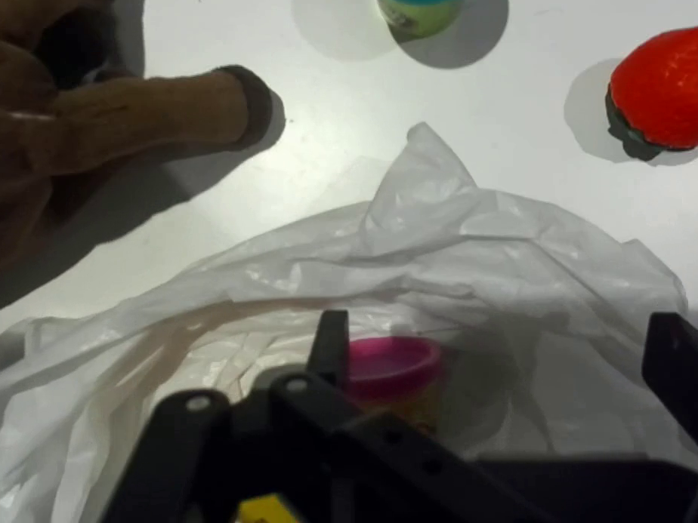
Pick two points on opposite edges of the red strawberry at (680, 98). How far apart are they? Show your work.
Actual size ≈ 4.5 cm
Edges: (664, 32), (692, 149)
Size in pixels = sqrt((692 - 664)^2 + (149 - 32)^2) = 120 px
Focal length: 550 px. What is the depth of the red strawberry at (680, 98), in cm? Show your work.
Distance from the camera = focal length * actual size / size in pixels = 550 * 4.5 / 120 = 20.6 cm
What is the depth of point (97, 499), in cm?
23.6
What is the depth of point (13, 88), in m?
0.168
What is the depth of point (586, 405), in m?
0.224
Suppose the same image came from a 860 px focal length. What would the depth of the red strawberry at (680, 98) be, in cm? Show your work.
Distance from the camera = focal length * actual size / size in pixels = 860 * 4.5 / 120 = 32.2 cm
